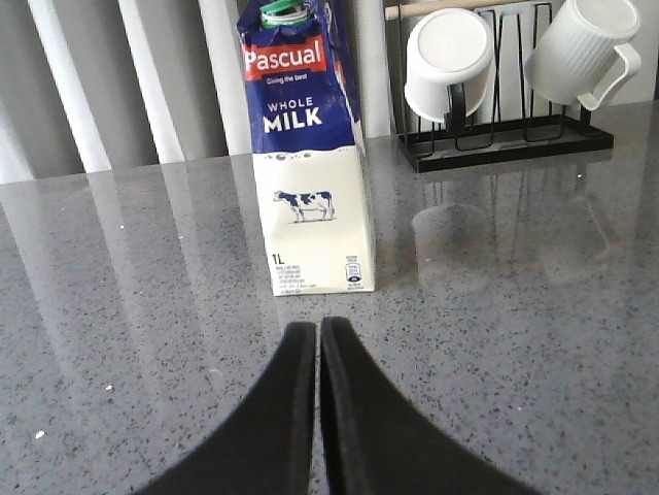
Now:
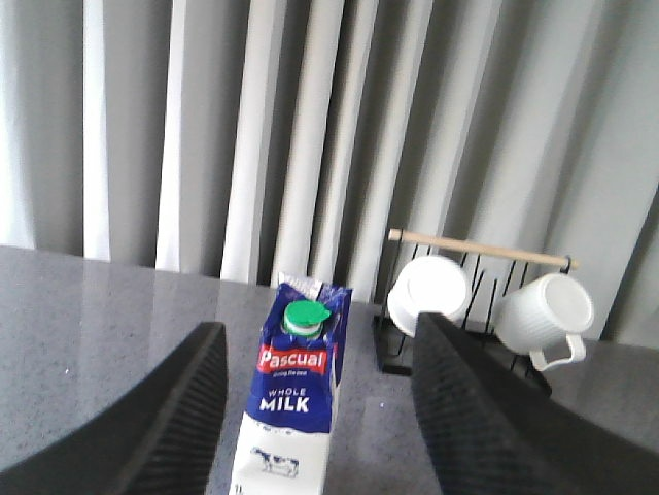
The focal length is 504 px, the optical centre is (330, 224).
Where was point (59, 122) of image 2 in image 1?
[11, 35]
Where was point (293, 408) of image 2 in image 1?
[304, 124]
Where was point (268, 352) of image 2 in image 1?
[251, 52]
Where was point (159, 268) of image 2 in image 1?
[163, 162]
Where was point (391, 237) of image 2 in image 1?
[389, 17]
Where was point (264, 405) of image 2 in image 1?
[268, 125]
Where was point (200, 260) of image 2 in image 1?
[203, 146]
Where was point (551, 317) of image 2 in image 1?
[591, 28]
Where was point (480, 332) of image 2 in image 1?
[517, 118]
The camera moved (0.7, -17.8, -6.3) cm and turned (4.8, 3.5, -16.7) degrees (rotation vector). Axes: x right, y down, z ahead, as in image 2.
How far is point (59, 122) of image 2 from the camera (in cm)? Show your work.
Same point in image 1: (11, 35)
Lens distortion: small
With the camera's turn undone = (11, 35) rotated by (-4.8, -3.5, 16.7) degrees = (42, -12)
Parallax in y = -12 − 122 = -134 px
Pixels from centre = -12 − 224 = -236 px
Depth = (focal length × move down − pixels from centre × move ahead) ÷ parallax = (504 × (-17.8) − (-236) × (-6.3)) ÷ (-134) = (-8971.2 − 1486.8) ÷ (-134) = -10458 ÷ (-134) = 78.0 cm
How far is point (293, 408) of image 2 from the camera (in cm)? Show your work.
Same point in image 1: (304, 124)
Lens distortion: small
With the camera's turn undone = (304, 124) rotated by (-4.8, -3.5, 16.7) degrees = (298, 159)
Parallax in y = 159 − 408 = -249 px
Pixels from centre = 159 − 224 = -65 px
Depth = (focal length × move down − pixels from centre × move ahead) ÷ parallax = (504 × (-17.8) − (-65) × (-6.3)) ÷ (-249) = (-8971.2 − 409.5) ÷ (-249) = -9380.7 ÷ (-249) = 37.7 cm
